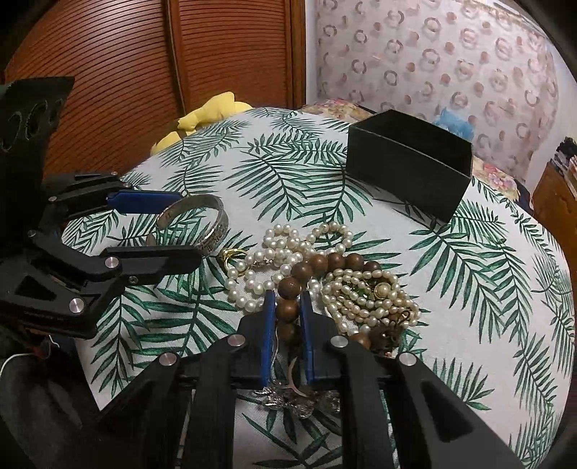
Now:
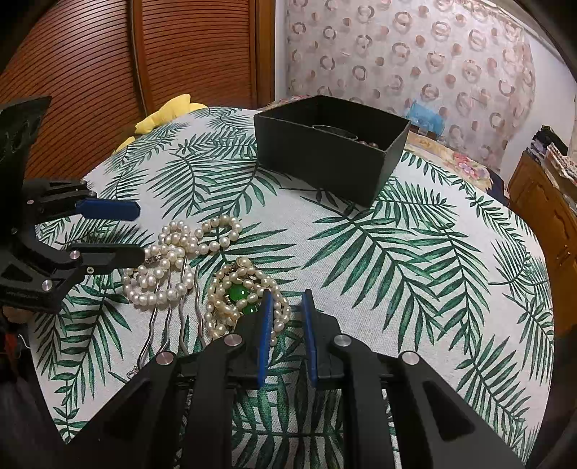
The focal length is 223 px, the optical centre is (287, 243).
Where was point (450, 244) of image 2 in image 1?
[505, 256]
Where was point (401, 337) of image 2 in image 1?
[481, 331]
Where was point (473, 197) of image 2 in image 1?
[516, 214]
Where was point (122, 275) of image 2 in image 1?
[225, 279]
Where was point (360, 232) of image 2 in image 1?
[444, 244]
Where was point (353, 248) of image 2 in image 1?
[442, 258]
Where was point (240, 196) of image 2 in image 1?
[339, 204]
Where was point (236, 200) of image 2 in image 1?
[335, 207]
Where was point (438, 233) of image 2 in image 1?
[496, 247]
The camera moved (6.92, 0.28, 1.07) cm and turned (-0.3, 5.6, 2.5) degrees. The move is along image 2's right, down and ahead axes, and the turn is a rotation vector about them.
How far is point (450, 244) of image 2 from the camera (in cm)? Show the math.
Match in image 1: (505, 256)
Lens distortion: too large to triangulate
Depth ≈ 15.9 cm
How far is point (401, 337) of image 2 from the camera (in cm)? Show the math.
Match in image 1: (481, 331)
Lens distortion: too large to triangulate
Depth ≈ 11.4 cm
